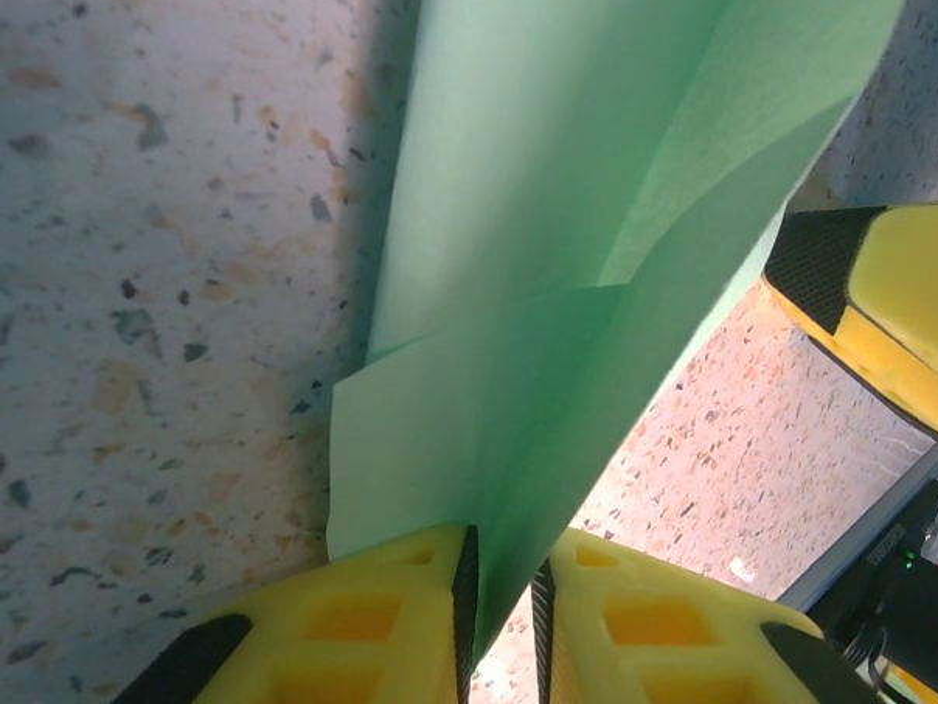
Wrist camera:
**what sideways move puts the gripper in line with the sheet at <623, 191> in inches?**
right: 0.7

**Quick one: in the hand's frame, is the sheet at <623, 191> up or down from the tool line, and how far in inches?**
up: 2.0

**How far should the end effector advance along its axis to be level with the sheet at <623, 191> in inches?**
0.8

